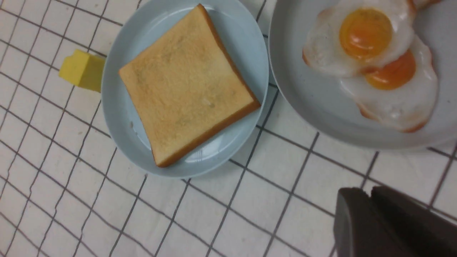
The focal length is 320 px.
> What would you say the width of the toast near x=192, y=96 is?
Roughly 11.1 centimeters
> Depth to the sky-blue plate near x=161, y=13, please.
Roughly 34.9 centimeters
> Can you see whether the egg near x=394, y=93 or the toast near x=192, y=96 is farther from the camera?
The toast
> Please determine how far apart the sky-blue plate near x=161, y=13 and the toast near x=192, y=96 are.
Roughly 11.0 centimeters
